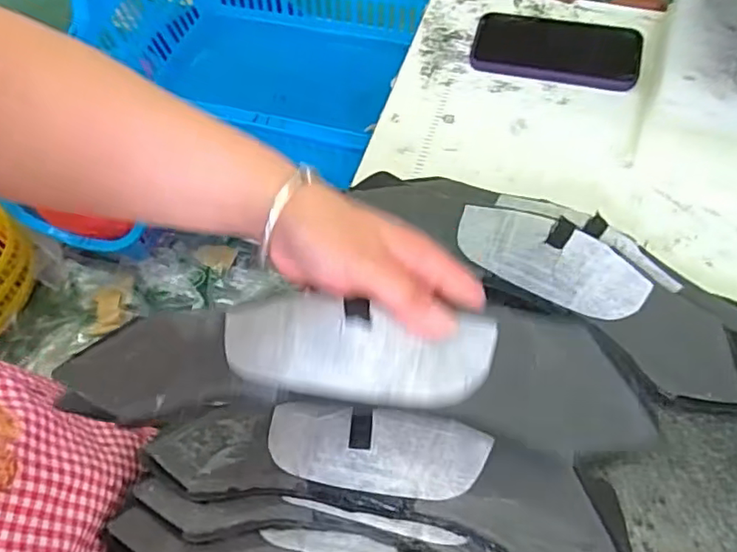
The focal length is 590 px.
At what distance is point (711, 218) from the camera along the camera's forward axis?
496 mm

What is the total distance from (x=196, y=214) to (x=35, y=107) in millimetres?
93

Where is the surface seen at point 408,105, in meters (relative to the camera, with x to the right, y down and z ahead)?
(0.039, -0.166, 0.576)

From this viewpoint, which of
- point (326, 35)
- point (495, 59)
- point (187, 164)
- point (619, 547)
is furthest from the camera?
point (326, 35)

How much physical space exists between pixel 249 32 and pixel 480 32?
0.541 meters

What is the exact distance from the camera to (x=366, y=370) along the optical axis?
1.007 ft

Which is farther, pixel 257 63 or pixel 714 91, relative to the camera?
pixel 257 63

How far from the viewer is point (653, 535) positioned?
15.15 inches

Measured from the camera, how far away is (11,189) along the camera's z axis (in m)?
0.311

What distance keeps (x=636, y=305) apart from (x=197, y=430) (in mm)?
330

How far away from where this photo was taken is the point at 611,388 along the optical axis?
31.3cm

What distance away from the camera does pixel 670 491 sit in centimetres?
39.3

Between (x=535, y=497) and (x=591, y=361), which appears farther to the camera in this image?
(x=535, y=497)

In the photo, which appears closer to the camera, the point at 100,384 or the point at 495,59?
the point at 100,384

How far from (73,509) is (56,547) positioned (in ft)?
0.083

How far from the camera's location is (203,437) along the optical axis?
0.424 m

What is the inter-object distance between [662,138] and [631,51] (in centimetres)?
10.4

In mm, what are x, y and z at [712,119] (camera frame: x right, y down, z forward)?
(290, -132, 502)

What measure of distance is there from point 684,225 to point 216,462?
414mm

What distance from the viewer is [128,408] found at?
1.051 ft

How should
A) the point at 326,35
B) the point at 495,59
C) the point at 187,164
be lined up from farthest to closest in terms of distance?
the point at 326,35
the point at 495,59
the point at 187,164

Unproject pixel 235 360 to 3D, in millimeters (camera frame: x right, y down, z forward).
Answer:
(-73, 47, 325)

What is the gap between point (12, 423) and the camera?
353mm
